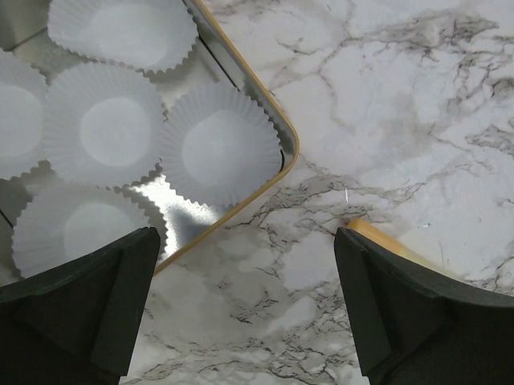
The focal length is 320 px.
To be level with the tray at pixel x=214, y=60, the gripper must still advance 14.8cm.
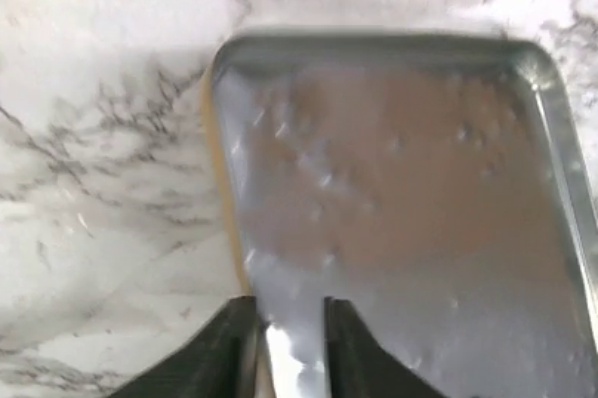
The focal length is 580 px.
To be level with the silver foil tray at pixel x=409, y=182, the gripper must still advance 7.7cm.
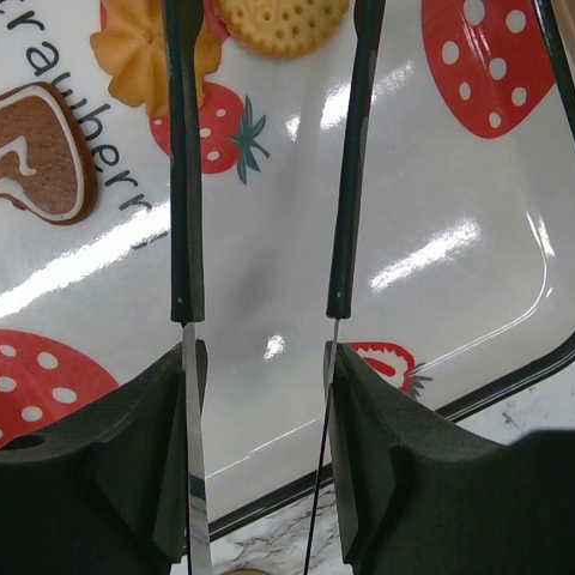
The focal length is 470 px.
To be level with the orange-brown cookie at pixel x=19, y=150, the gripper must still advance 6.1cm.
